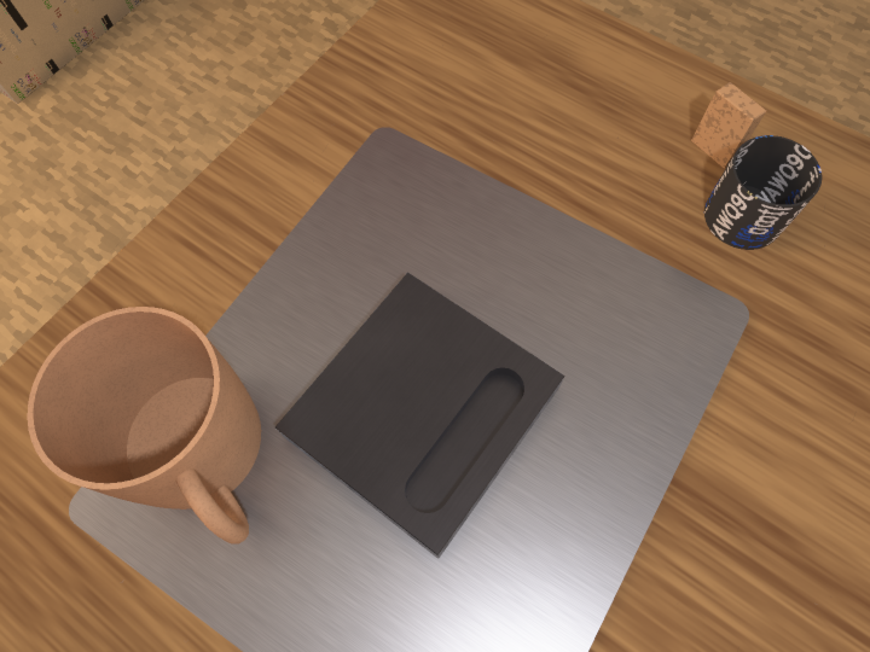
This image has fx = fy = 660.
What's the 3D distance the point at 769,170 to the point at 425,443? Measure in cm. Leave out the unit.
30

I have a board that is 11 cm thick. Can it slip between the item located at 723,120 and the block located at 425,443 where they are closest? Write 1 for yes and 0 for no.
1

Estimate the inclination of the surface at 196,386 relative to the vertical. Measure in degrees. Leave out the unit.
90

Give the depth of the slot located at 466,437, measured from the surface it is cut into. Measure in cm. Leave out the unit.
1

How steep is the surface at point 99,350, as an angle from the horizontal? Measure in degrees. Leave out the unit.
89

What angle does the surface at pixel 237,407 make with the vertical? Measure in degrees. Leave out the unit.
1

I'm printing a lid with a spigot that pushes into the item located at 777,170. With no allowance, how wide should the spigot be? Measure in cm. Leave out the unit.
5

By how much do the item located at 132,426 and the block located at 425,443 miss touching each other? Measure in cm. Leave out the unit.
1

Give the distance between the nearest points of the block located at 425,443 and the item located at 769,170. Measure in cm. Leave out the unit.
16

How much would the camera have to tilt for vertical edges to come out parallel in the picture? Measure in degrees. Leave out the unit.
66

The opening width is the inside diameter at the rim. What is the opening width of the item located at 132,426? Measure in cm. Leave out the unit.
9

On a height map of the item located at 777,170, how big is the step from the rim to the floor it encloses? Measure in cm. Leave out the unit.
5

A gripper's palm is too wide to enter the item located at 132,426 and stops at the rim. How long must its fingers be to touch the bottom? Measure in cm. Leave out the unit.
9

